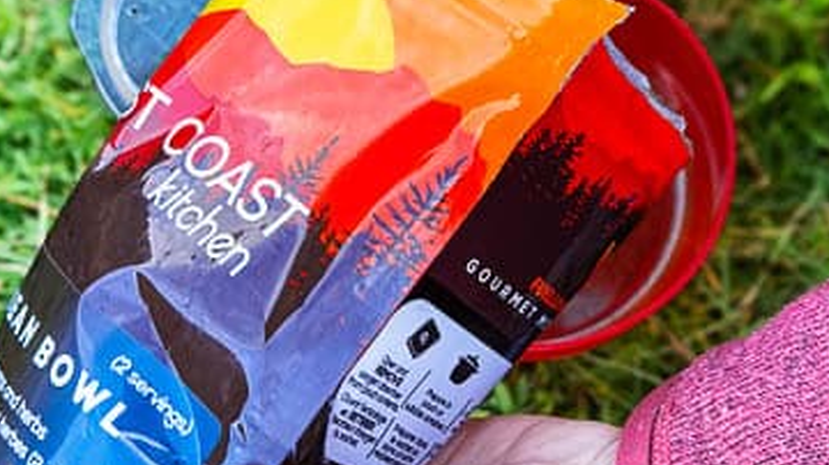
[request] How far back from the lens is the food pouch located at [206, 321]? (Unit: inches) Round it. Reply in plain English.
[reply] Seen from the camera, the food pouch located at [206, 321] lies at a depth of 23 inches.
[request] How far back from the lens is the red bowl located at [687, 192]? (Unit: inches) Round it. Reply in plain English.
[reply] Seen from the camera, the red bowl located at [687, 192] lies at a depth of 29 inches.
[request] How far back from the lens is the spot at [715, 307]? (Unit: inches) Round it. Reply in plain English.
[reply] Seen from the camera, the spot at [715, 307] lies at a depth of 30 inches.
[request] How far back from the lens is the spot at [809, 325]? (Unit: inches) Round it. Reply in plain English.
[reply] Seen from the camera, the spot at [809, 325] lies at a depth of 24 inches.
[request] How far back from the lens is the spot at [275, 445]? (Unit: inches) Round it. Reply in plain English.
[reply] Seen from the camera, the spot at [275, 445] lies at a depth of 23 inches.
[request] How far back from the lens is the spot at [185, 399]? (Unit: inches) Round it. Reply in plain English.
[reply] Seen from the camera, the spot at [185, 399] lies at a depth of 23 inches.
